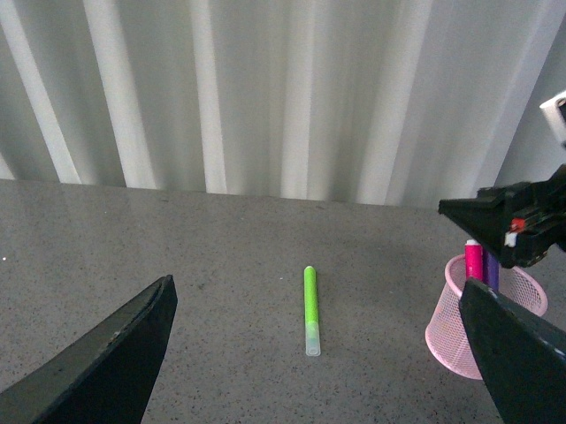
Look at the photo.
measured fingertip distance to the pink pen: 28.5 cm.
